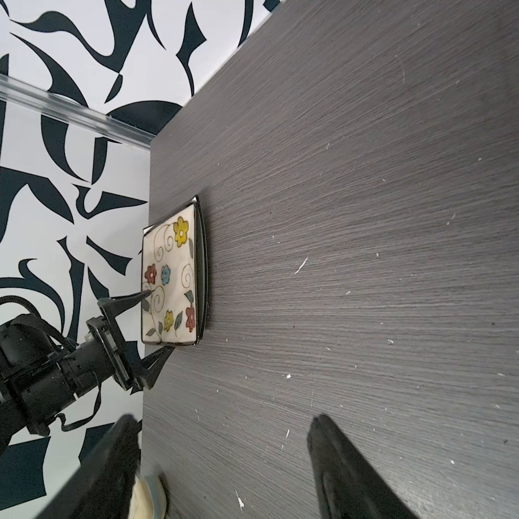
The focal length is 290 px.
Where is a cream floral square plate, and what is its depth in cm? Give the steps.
Location: (173, 314)
Opposite edges: (173, 344), (174, 214)
Span in the image = sqrt((174 - 173)^2 + (344 - 214)^2) = 130 px
Real span ≈ 21.3 cm
Distance from the camera = focal length * real span / span in the image = 290 * 21.3 / 130 = 47.5 cm
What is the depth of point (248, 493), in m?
0.359
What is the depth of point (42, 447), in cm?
58.2
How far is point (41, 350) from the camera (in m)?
0.373
